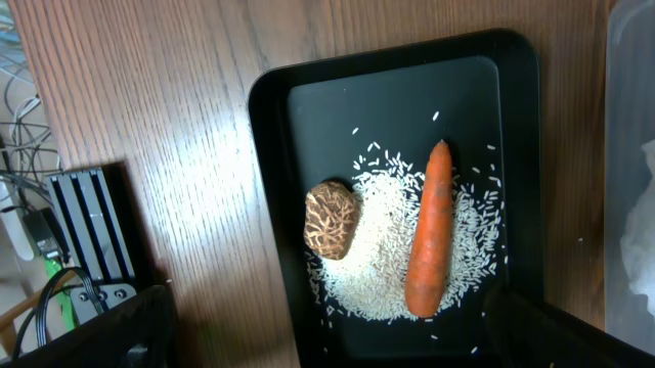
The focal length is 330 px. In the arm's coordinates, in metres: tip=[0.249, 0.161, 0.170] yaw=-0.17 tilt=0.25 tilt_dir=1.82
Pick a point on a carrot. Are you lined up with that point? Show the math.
Carrot: pixel (431, 248)
Where the gripper would land: (352, 178)
Offset right in the image ~ 0.061 m
Offset up in the image ~ -0.048 m
Image right, in the arm's axes = (cos(yaw), sin(yaw)) = (cos(-0.17), sin(-0.17)) = (0.986, -0.169)
Image up, in the arm's axes = (-sin(yaw), cos(yaw)) = (0.169, 0.986)
Move = offset right * image right + offset up * image up = 0.061 * (0.986, -0.169) + (-0.048) * (0.169, 0.986) = (0.052, -0.058) m
New position = tip + move = (0.249, 0.161) + (0.052, -0.058) = (0.301, 0.103) m
Distance to move = sqrt(0.052**2 + (-0.058)**2) = 0.078 m
Lined up (within 0.02 m)? 0.078 >= 0.02, so no
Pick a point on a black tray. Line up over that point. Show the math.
Black tray: pixel (465, 77)
Where the gripper would land: (352, 178)
Offset right in the image ~ 0.079 m
Offset up in the image ~ 0.077 m
Image right, in the arm's axes = (cos(yaw), sin(yaw)) = (cos(-0.17), sin(-0.17)) = (0.986, -0.169)
Image up, in the arm's axes = (-sin(yaw), cos(yaw)) = (0.169, 0.986)
Move = offset right * image right + offset up * image up = 0.079 * (0.986, -0.169) + 0.077 * (0.169, 0.986) = (0.091, 0.063) m
New position = tip + move = (0.249, 0.161) + (0.091, 0.063) = (0.340, 0.224) m
Distance to move = sqrt(0.091**2 + 0.063**2) = 0.111 m
Lined up to begin with (within 0.02 m)? 0.111 >= 0.02, so no
